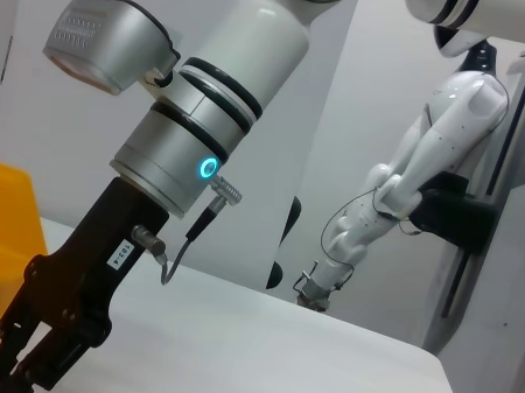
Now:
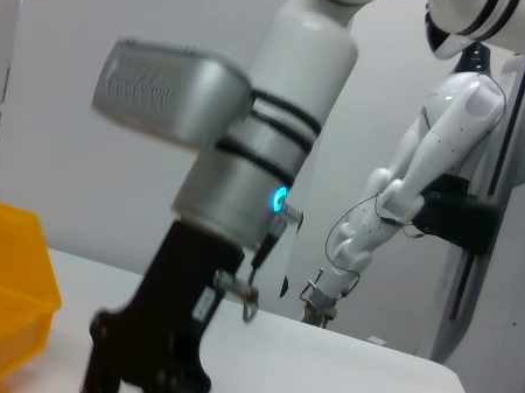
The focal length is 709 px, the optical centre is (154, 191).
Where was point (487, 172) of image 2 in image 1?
[486, 171]
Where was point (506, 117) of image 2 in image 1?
[509, 117]
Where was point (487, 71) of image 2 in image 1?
[492, 71]
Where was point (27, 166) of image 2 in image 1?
[25, 136]
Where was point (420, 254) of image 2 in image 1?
[416, 252]
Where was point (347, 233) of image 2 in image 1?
[343, 226]
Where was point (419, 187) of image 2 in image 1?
[417, 183]
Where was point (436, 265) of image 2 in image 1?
[434, 264]
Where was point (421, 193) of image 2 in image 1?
[419, 189]
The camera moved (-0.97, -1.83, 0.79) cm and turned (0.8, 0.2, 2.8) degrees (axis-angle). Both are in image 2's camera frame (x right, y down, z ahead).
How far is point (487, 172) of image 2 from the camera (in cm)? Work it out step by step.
Match in image 1: (486, 171)
Lens distortion: small
Without the rotation = (486, 171) rotated by (-0.8, -0.2, -2.8) degrees = (482, 165)
Shift in y = 165 - 172 = -7 px, too small to triangulate
Estimated depth ~ 196.8 cm
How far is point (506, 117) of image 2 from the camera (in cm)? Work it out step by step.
Match in image 1: (509, 117)
Lens distortion: small
Without the rotation = (509, 117) rotated by (-0.8, -0.2, -2.8) degrees = (502, 110)
Shift in y = 110 - 117 = -7 px, too small to triangulate
Estimated depth ~ 192.6 cm
